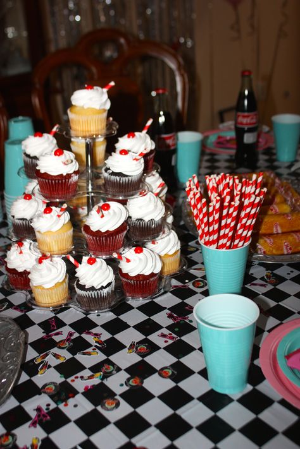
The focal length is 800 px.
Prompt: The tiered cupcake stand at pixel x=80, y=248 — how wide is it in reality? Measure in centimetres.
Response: 29.9

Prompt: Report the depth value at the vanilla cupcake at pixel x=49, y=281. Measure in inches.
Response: 44.7

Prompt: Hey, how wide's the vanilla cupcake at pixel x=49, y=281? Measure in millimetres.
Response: 72

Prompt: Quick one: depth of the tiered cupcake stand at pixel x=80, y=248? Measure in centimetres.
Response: 117.6

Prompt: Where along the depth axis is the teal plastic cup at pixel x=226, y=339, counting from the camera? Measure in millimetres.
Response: 948

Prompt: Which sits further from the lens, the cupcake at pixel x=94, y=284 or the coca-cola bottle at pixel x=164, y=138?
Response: coca-cola bottle

